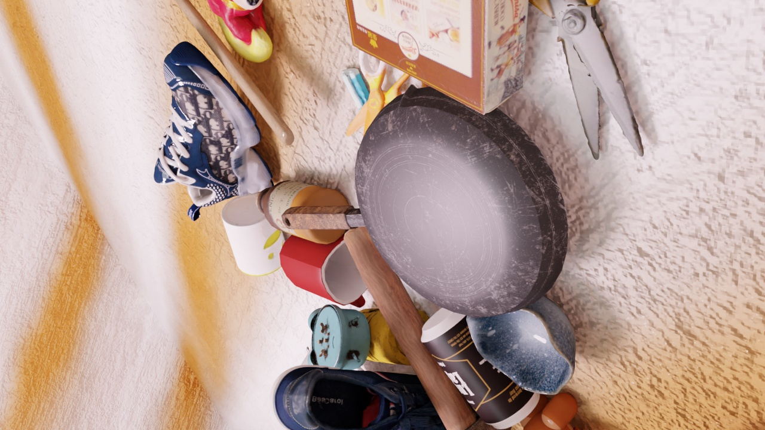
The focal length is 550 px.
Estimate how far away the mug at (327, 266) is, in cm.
72.8
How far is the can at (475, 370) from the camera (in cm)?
58.6
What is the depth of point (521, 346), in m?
0.479
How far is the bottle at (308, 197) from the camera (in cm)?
70.9
